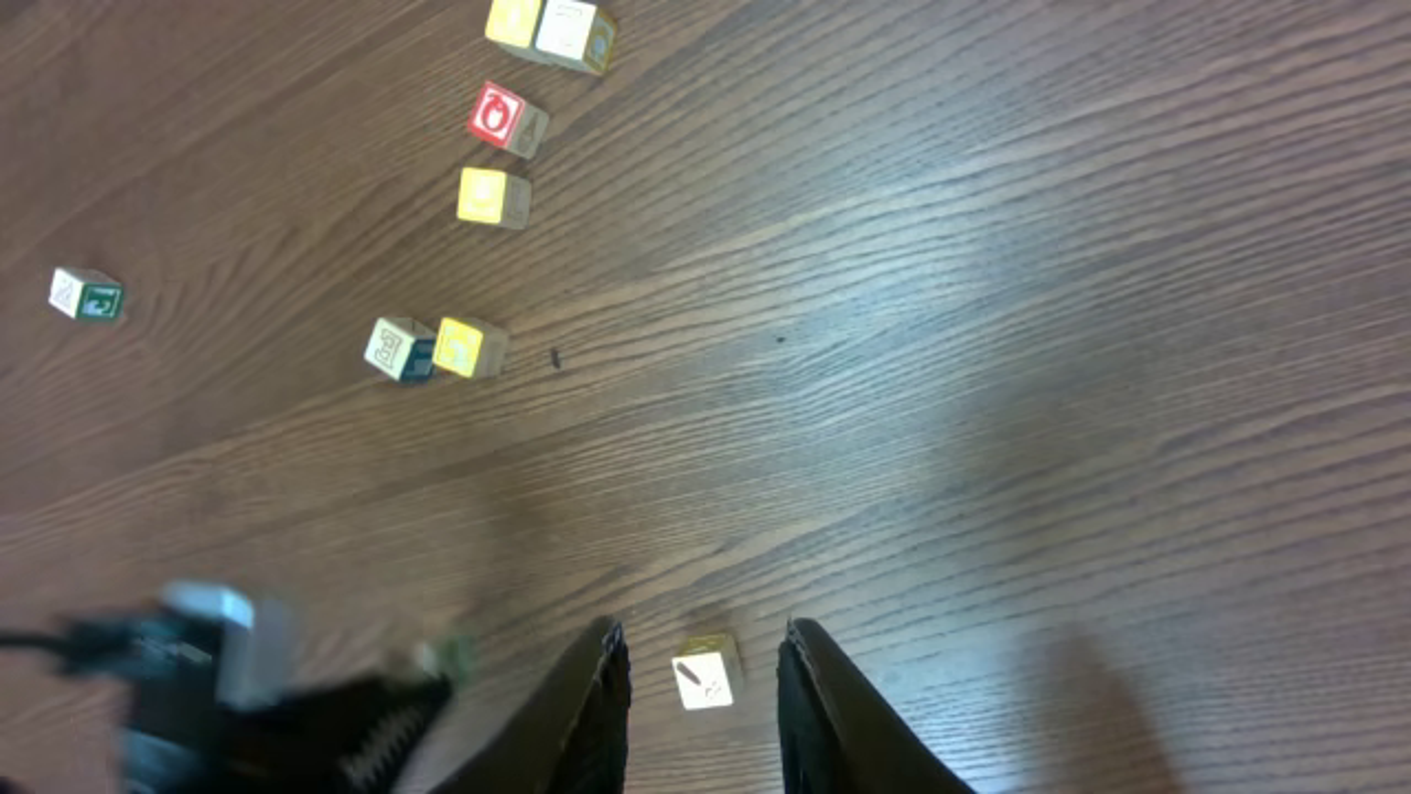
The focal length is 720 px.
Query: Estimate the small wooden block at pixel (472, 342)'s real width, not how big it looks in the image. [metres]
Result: 0.04 metres
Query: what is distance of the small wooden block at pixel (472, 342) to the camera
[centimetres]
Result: 42 centimetres
